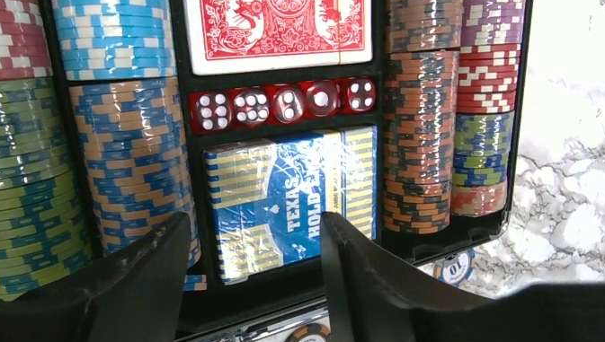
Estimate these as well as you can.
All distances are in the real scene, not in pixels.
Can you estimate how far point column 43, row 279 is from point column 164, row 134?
approximately 2.6 inches
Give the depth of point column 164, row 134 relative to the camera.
approximately 5.5 inches
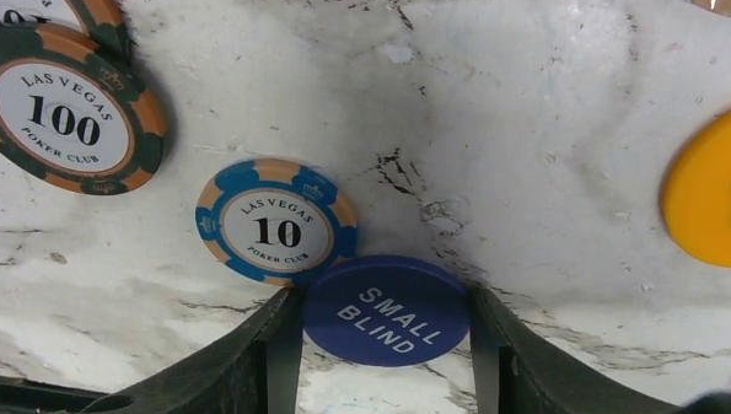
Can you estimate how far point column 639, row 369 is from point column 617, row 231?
approximately 2.5 inches
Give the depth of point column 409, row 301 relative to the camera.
approximately 5.6 inches
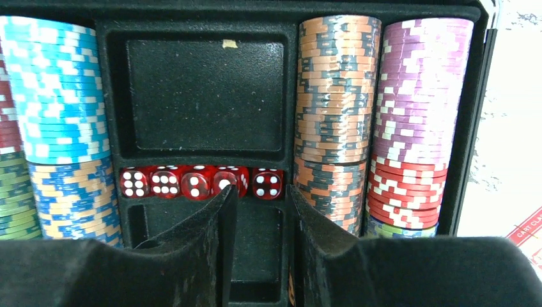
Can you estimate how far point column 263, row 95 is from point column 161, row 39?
approximately 2.6 inches
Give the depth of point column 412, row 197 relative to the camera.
approximately 5.6 inches
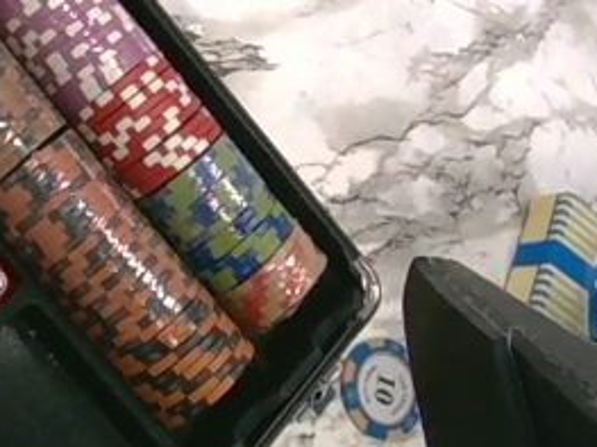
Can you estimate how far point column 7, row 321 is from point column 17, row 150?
approximately 2.1 inches
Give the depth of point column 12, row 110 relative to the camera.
approximately 11.3 inches
